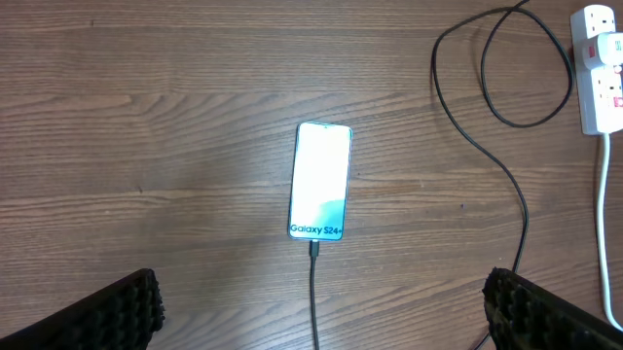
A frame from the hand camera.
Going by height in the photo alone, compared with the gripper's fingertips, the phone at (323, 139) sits higher.
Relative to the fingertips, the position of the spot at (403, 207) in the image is higher.
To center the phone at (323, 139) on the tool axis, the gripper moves 15 mm to the right and 75 mm down.
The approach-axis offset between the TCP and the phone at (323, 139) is 342 mm.
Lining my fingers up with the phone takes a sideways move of 15 mm to the right.
